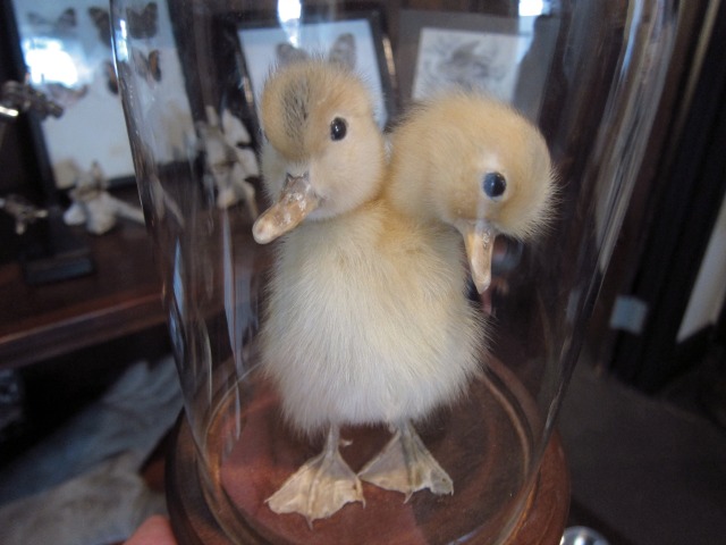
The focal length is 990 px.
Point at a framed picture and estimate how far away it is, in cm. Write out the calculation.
Position in the image: (477, 56)
Edges: (398, 50), (550, 60)
Size in the image = √((550 - 398)² + (60 - 50)²) = 152 px
Actual size ≈ 16.0 cm
Depth = focal length · actual size / size in the image = 990 · 16.0 / 152 = 104.2 cm
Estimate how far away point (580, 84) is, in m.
0.92
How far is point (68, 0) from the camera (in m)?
1.21
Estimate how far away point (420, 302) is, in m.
0.82
